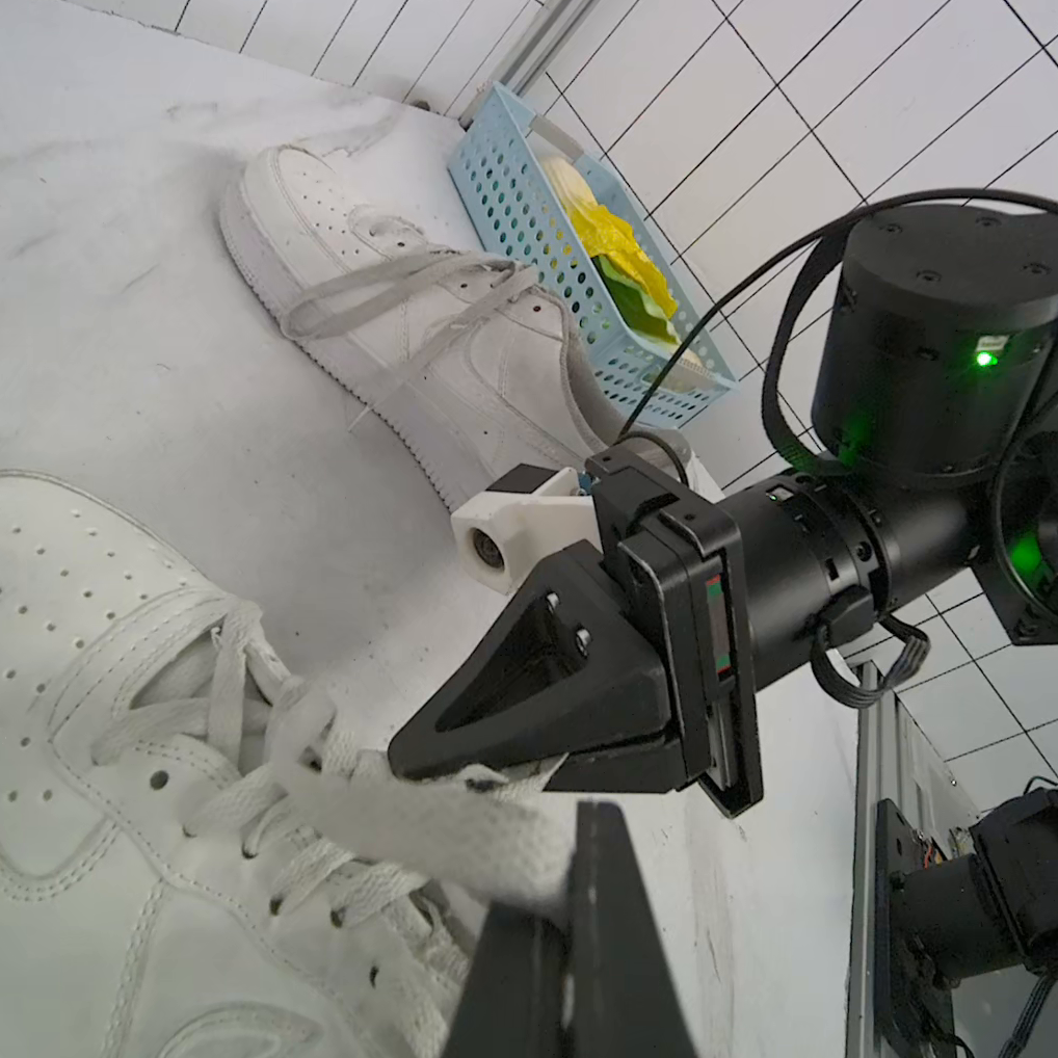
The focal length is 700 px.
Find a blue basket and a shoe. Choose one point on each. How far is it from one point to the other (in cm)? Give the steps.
Blue basket: at (503, 185), depth: about 58.2 cm
Shoe: at (433, 328), depth: about 34.6 cm
Gap across the image: about 15.4 cm
Depth gap = 58.2 - 34.6 = 23.6 cm
Straight-line distance = sqrt(gap across the image^2 + depth gap^2) = sqrt(15.4^2 + 23.6^2) = 28.2 cm
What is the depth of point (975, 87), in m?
0.589
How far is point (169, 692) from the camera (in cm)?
17.9
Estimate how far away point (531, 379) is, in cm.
33.8
